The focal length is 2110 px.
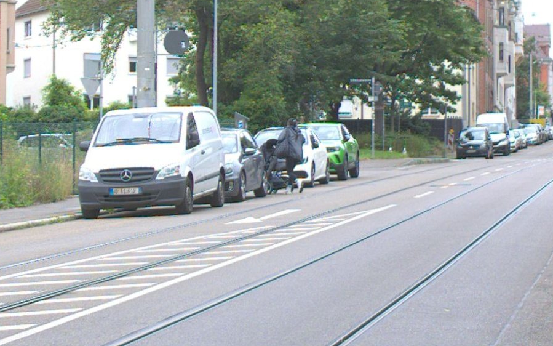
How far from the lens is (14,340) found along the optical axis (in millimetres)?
14472

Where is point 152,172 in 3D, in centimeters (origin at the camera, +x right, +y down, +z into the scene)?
(-208, -1, 3528)

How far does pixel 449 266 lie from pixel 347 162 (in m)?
30.2

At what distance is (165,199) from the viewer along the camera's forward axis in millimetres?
35232

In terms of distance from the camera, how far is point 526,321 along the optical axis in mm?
16378

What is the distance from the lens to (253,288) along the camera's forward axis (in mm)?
18982

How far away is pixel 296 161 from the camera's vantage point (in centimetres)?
4528

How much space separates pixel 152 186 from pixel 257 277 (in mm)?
15233

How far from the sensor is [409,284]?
19.4 m

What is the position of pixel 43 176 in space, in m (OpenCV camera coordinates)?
(-4.33, 0.06, 39.01)

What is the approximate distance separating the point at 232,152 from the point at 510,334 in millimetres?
22745

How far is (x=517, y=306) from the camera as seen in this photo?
17.4 meters

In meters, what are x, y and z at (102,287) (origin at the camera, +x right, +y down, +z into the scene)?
(-1.60, 1.04, 19.39)

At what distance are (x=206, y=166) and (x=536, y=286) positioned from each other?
53.7 feet

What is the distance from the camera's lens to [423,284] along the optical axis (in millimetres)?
19407

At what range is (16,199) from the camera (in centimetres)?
3666
